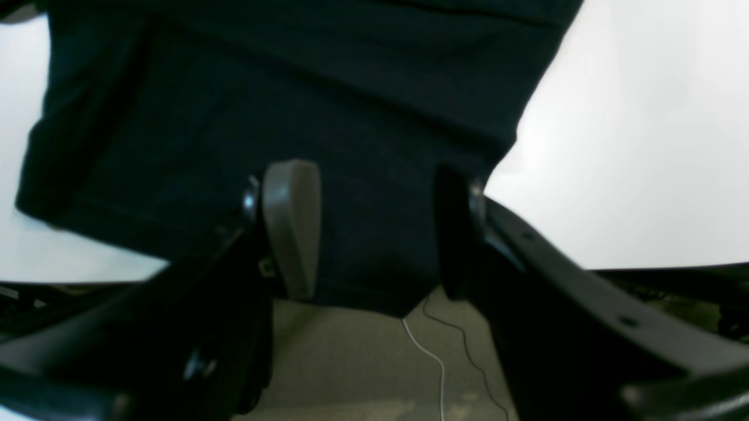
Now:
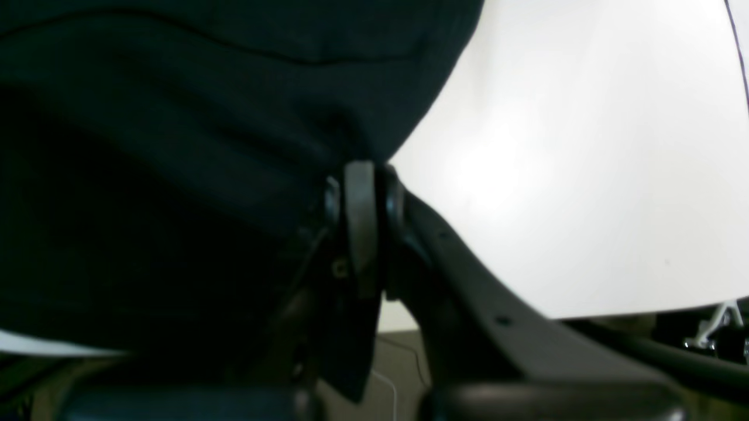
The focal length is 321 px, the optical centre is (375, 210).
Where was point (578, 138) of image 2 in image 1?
[706, 87]
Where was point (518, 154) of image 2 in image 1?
[648, 102]
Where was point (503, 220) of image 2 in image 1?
[634, 168]
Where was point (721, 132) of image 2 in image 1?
out of view
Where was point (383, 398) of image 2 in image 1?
[432, 374]
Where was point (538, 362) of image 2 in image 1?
on the gripper
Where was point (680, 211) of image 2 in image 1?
out of view
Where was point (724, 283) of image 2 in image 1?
out of view
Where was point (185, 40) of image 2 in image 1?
out of view
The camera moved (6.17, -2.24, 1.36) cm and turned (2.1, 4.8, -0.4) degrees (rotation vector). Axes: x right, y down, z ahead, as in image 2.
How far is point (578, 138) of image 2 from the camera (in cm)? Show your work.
In image 1: (706, 87)
Lens distortion: too large to triangulate
Depth by eye ≈ 20.1 cm
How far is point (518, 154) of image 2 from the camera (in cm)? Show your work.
In image 1: (648, 102)
Lens distortion: small
With the camera's turn undone = (648, 102) rotated by (-2.1, -4.8, 0.4) degrees = (603, 123)
Parallax in x = 603 − 518 = 85 px
Pixels from centre = 603 − 375 = 228 px
Depth = (focal length × move right − pixels from centre × move ahead) ÷ parallax = (321 × 6.17 − 228 × 1.36) ÷ 85 = (1980.57 − 310.08) ÷ 85 = 1670.49 ÷ 85 = 19.7 cm
